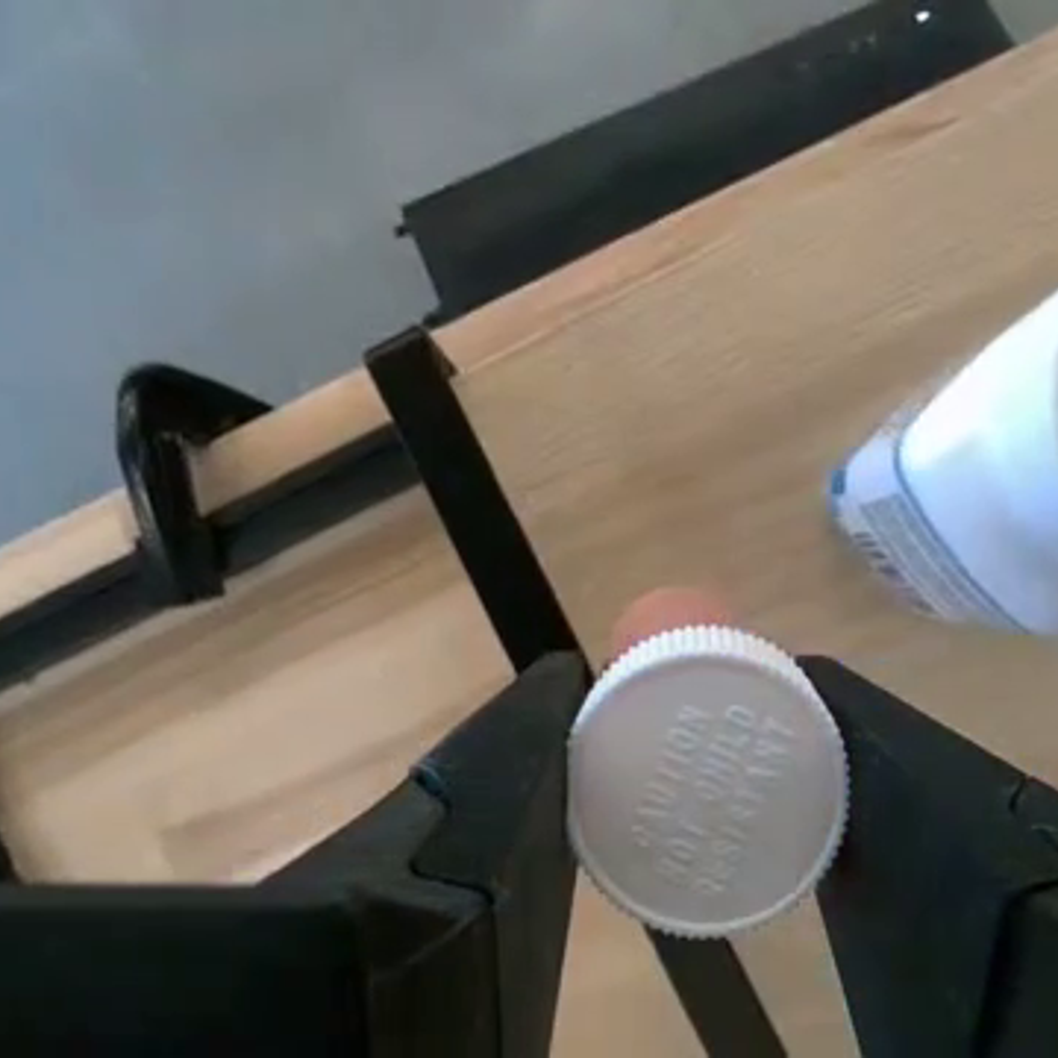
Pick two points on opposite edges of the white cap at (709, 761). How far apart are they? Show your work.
True span ≈ 2.9 cm
Edges: (702, 936), (715, 628)
Span in pixels = √((715 − 702)² + (936 − 628)²) = 308 px
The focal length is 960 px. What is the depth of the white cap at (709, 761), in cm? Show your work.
Distance = focal length × true span ÷ span in pixels = 960 × 2.9 ÷ 308 = 9.0 cm
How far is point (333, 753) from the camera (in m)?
0.335
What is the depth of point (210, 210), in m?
1.216
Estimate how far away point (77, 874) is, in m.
0.337
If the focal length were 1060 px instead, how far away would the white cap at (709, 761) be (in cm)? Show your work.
Distance = focal length × true span ÷ span in pixels = 1060 × 2.9 ÷ 308 = 10.0 cm
